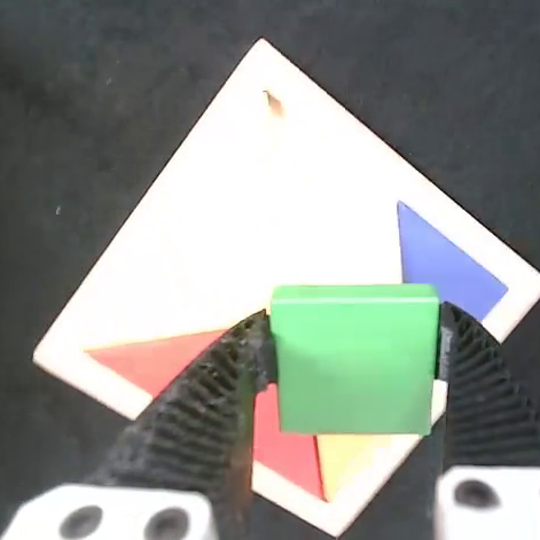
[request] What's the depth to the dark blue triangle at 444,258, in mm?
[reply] 174 millimetres.
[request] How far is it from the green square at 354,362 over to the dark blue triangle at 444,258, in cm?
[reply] 6.1 centimetres.
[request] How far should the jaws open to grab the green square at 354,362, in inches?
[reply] 1.6 inches.
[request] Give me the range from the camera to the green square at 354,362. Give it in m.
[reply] 0.128 metres.
